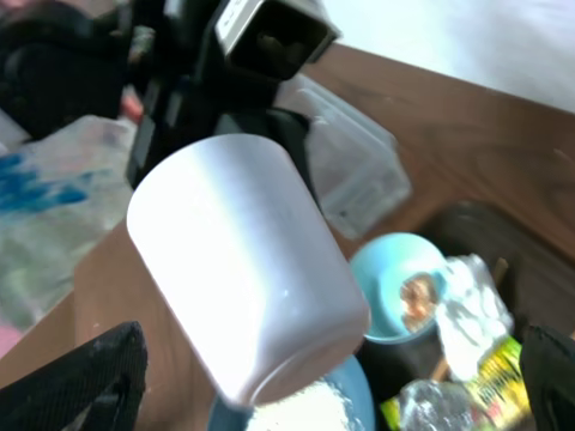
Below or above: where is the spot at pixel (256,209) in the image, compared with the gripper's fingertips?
above
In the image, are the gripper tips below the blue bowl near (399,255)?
yes
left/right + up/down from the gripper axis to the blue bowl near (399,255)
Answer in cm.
right: 7 cm, down: 16 cm
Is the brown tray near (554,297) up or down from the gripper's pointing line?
down
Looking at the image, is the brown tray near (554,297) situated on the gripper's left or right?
right
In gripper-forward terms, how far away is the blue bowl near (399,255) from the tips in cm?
32 cm
